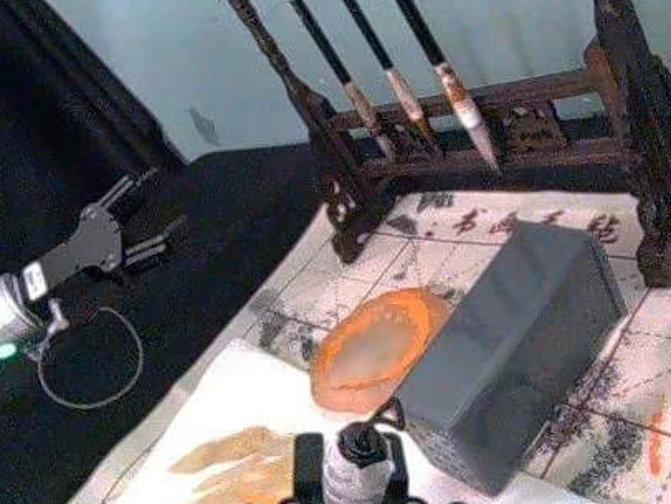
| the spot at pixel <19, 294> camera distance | 52.4 centimeters |
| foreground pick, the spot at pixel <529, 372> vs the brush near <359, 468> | The brush near <359, 468> |
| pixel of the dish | <372, 341> |
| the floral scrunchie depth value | Not found |
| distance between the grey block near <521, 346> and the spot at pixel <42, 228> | 92.1 centimeters |
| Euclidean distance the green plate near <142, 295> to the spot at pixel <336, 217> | Not in view |
